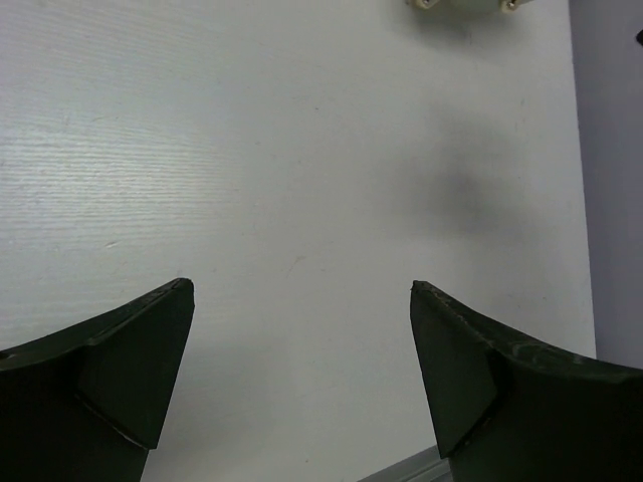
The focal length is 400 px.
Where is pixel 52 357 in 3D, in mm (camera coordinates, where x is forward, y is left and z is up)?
(75, 50, -22)

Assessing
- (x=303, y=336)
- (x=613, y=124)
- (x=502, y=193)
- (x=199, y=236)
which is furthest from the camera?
(x=613, y=124)

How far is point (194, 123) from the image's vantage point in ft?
0.96

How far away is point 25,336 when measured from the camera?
0.761 feet

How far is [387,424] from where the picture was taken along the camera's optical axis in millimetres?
381

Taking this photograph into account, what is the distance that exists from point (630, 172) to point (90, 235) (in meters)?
0.75

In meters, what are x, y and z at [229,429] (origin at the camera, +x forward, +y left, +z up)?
(0.296, 0.064, -0.139)

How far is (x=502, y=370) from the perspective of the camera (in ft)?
0.25

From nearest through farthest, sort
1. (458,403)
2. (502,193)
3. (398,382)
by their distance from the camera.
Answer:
(458,403), (398,382), (502,193)

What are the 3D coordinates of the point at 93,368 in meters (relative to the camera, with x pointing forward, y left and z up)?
(0.084, 0.047, -0.027)

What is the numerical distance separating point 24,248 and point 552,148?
65.0 centimetres

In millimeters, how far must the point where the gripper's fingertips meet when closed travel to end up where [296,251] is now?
187

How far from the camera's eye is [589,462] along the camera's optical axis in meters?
0.06

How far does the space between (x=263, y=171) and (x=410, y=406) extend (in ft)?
0.90

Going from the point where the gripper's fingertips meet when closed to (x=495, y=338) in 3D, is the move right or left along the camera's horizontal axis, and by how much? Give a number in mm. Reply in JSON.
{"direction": "right", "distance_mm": 47}

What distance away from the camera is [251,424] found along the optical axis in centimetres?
30.6

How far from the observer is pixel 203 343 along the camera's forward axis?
0.29m

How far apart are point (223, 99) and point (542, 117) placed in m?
0.49

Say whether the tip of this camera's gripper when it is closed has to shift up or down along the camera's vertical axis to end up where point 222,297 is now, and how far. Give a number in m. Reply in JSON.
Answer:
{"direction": "down", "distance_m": 0.023}

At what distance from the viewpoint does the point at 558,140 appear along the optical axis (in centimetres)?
59.4

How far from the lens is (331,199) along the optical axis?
35.8 centimetres

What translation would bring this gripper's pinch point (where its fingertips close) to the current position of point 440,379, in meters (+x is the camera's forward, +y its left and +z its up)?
(-0.037, -0.042, -0.022)

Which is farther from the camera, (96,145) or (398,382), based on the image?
(398,382)

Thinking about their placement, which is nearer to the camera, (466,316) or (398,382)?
(466,316)

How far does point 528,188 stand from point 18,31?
567mm

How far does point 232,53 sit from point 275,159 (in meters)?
0.09

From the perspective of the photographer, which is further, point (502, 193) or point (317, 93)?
point (502, 193)
